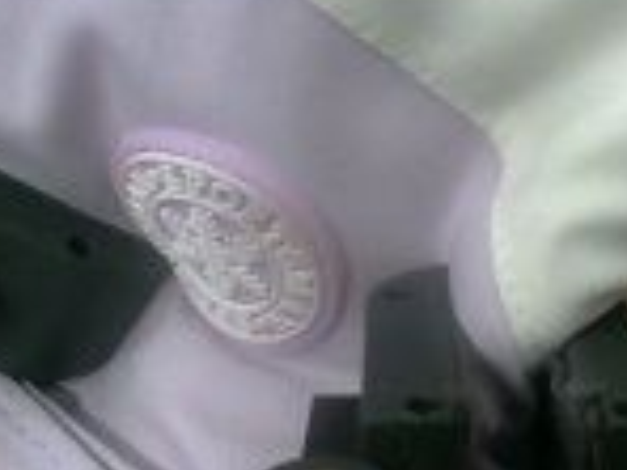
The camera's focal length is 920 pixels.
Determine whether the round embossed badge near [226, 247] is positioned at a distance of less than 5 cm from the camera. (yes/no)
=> no
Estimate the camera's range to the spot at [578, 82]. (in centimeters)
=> Roughly 8 cm from the viewpoint.
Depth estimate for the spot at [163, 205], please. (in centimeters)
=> That's 10 cm.
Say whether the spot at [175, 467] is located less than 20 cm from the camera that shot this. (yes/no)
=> yes
